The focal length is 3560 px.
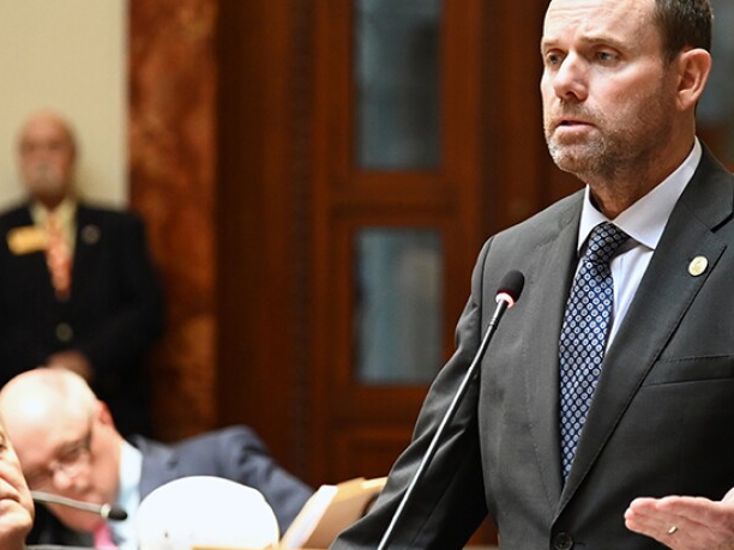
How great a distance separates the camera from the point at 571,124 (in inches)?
199

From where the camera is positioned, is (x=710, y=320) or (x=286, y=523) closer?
(x=710, y=320)

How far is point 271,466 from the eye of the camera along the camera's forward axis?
960cm

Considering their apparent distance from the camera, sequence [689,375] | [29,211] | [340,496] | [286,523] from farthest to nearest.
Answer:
[29,211] > [286,523] > [340,496] > [689,375]

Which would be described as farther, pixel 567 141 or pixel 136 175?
pixel 136 175

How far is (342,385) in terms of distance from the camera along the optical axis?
15.4m

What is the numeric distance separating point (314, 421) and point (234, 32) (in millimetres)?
1708

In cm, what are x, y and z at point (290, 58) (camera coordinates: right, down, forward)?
(-33, -93, 1525)

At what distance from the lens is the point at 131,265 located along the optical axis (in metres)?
14.3

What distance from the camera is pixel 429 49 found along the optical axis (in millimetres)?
15252

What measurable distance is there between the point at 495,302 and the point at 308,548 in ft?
7.29

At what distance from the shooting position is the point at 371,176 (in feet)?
50.4

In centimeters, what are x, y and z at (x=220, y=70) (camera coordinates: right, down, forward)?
(-62, -87, 1515)

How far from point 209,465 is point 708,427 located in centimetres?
487

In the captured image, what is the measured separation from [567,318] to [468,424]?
0.95 feet

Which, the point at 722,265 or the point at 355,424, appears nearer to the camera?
the point at 722,265

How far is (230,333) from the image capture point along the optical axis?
1535 centimetres

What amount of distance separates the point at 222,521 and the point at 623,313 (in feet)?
8.89

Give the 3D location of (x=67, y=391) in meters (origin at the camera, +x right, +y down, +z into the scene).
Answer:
(-0.77, 0.30, 9.19)

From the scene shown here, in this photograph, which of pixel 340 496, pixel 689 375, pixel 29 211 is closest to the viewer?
pixel 689 375

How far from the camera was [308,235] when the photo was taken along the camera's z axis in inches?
606

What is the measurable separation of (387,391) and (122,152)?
5.22 feet

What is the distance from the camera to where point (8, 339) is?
46.7ft
